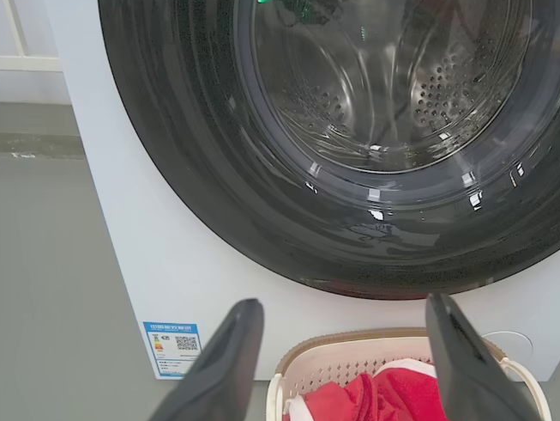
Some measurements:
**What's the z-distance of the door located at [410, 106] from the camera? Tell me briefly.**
Roughly 37.3 centimeters from the viewpoint.

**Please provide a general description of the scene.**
A white front-loading appliance with a dark-rimmed round door and a metal drum stands on a grey floor. In front of it is a pale basket holding red and white fabric. Two blurred dark gripper fingers extend into view from the bottom of the photo.

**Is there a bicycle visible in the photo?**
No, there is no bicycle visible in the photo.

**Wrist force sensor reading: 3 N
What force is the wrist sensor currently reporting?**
The wrist sensor is reporting a force of 3 N.

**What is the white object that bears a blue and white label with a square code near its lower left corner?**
A front-loading washing machine

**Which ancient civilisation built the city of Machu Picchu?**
The Inca civilisation

